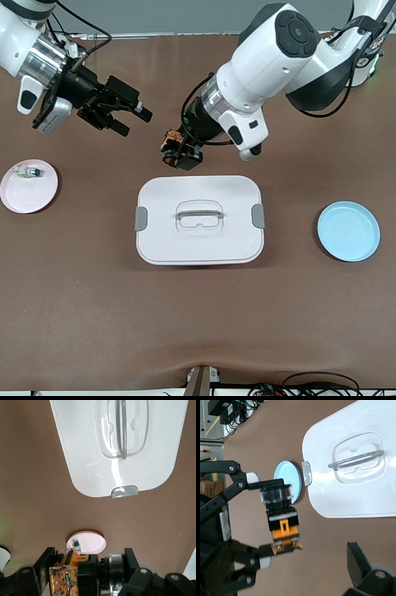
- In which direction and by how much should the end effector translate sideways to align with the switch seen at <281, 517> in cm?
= left 0.9
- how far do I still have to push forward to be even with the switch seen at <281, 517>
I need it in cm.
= 3.0
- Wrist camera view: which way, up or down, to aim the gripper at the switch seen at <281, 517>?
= up
